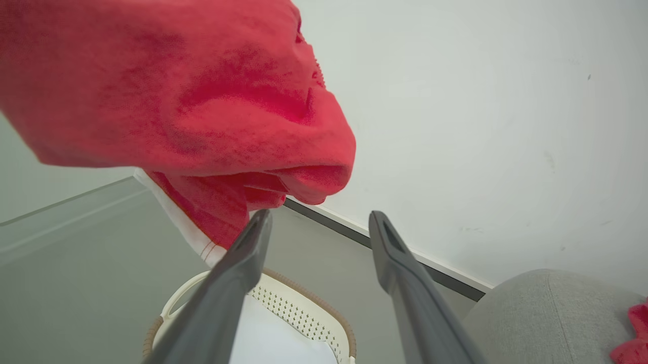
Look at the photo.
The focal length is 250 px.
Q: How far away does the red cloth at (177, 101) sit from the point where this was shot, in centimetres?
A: 8.5
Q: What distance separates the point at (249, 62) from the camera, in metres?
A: 0.088
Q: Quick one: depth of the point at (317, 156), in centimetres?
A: 11.2
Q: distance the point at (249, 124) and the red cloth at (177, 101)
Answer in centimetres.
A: 2.5
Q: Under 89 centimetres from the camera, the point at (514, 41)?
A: Yep.
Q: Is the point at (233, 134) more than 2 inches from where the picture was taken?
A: Yep.
